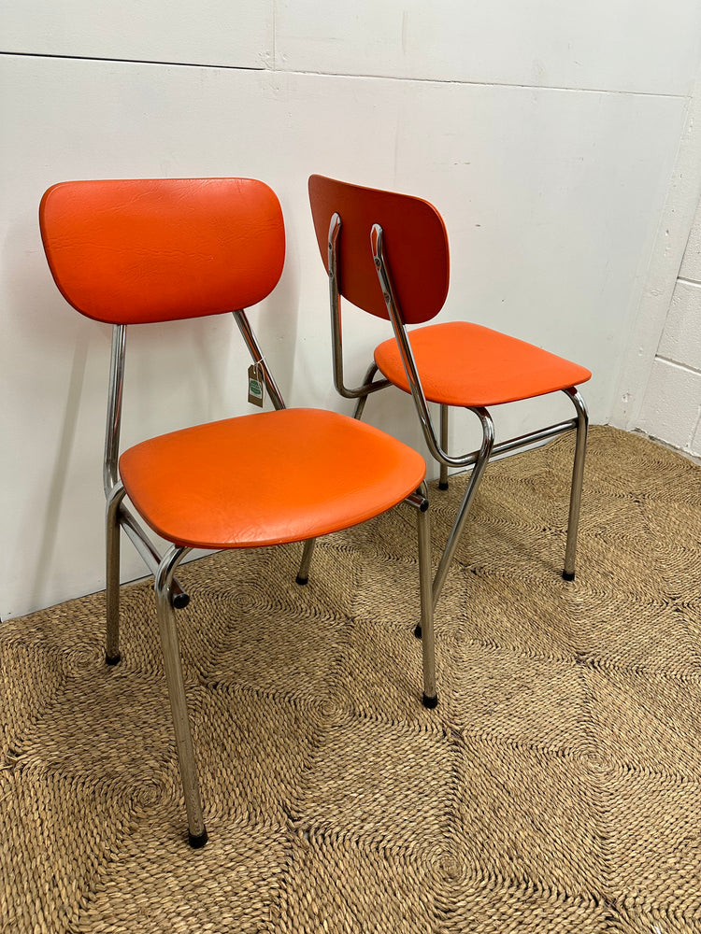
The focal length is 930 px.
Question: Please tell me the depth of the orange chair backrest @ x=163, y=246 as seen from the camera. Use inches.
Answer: Close to 51.6 in.

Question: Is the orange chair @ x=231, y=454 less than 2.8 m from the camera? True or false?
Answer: true

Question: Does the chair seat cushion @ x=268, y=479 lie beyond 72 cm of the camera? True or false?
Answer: true

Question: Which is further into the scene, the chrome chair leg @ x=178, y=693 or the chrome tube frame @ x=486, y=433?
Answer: The more distant is the chrome tube frame.

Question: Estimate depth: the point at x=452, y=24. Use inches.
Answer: Somewhere near 61.7 in.

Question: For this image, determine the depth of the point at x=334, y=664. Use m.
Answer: The camera is 1.502 m from the point at x=334, y=664.

